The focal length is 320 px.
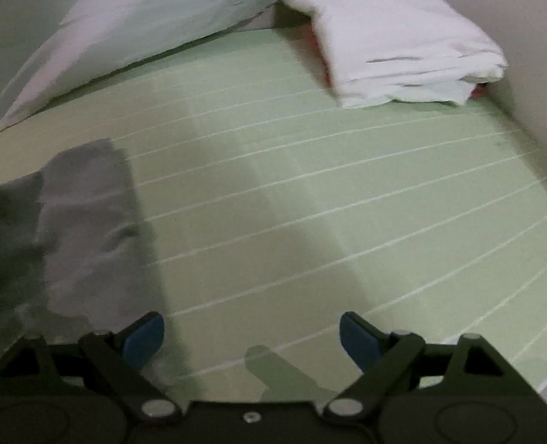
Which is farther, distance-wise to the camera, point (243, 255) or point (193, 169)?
point (193, 169)

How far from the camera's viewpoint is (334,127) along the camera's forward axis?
338 millimetres

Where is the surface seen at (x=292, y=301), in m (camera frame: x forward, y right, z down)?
(0.220, 0.014, 0.055)

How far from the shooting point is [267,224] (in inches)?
10.21

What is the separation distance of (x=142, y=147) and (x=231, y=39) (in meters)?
0.30

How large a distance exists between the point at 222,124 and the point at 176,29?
0.21 meters

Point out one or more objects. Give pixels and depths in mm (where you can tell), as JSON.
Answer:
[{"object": "white grid", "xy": [333, 197], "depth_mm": 277}, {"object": "folded white cloth", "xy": [398, 47], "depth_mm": 331}, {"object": "plain light wall", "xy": [505, 25]}]

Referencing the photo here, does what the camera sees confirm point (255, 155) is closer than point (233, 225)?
No

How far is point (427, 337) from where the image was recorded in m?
0.20

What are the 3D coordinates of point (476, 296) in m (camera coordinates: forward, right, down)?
(0.219, 0.166, 0.058)

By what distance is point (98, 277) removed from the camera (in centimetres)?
21.4

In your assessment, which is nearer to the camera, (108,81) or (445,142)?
(445,142)

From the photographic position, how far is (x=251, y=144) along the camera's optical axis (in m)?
0.32

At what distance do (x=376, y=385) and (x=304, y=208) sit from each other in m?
0.21

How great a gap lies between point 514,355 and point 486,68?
0.34 metres

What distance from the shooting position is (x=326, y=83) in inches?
15.68

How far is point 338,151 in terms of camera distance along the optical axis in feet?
1.03

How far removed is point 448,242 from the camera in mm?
251
